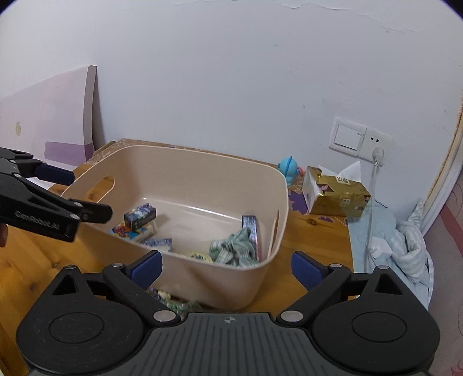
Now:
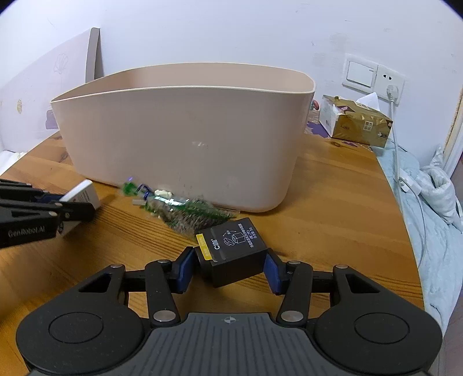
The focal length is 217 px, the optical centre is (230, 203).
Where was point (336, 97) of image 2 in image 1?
[319, 172]
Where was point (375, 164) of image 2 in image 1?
[346, 243]
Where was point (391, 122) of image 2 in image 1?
[368, 196]
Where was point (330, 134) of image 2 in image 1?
[309, 210]
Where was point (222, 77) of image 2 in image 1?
[211, 168]
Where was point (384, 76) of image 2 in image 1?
[371, 138]
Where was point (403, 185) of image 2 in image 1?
[374, 252]
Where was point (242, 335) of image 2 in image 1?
on the gripper
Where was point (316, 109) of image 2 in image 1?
[300, 176]
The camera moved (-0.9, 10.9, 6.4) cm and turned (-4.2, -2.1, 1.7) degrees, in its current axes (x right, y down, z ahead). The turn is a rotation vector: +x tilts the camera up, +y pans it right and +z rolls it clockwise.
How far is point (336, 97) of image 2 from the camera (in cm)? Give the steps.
Match in image 1: (319, 172)
Lens distortion: too large to triangulate
Depth by eye ≈ 35.9 cm
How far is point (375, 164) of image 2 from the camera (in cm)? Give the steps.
Match in image 1: (346, 243)
Lens distortion: too large to triangulate
Depth by eye ≈ 30.5 cm
